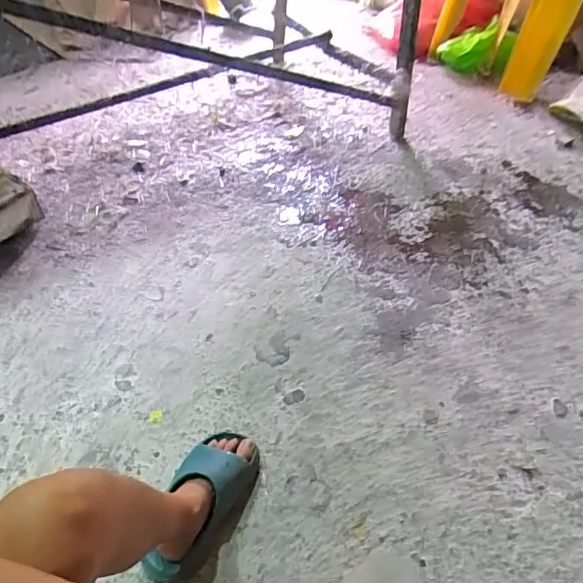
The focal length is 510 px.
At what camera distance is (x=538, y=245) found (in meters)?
1.33

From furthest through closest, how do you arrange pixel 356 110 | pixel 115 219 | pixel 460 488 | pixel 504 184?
pixel 356 110
pixel 504 184
pixel 115 219
pixel 460 488

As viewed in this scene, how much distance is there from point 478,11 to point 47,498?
2206 millimetres

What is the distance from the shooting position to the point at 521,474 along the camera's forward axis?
2.888ft

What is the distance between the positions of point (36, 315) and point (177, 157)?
69.4cm

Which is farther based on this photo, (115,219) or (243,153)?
(243,153)

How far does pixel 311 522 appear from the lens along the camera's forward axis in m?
0.80

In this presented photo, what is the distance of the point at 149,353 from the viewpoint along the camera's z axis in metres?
1.04

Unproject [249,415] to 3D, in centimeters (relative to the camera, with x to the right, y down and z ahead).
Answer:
(-8.1, 23.5, 94.2)

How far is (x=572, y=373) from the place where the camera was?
105.3cm

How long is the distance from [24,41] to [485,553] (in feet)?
7.28

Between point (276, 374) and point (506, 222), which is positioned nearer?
point (276, 374)

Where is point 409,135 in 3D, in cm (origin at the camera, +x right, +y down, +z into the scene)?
(35.5, -47.2, 168.5)

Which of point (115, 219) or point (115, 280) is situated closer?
point (115, 280)

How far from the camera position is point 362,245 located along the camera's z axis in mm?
1308

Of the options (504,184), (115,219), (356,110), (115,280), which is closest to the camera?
(115,280)

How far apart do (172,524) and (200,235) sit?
32.32 inches

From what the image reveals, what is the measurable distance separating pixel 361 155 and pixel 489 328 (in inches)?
27.71

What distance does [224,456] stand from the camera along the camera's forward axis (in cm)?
79.8

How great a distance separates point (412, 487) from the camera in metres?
0.86

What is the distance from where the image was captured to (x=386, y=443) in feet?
3.00

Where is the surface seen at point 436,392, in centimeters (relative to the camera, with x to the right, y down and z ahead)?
(27.5, 19.6, 99.8)

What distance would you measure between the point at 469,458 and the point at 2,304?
1.03m
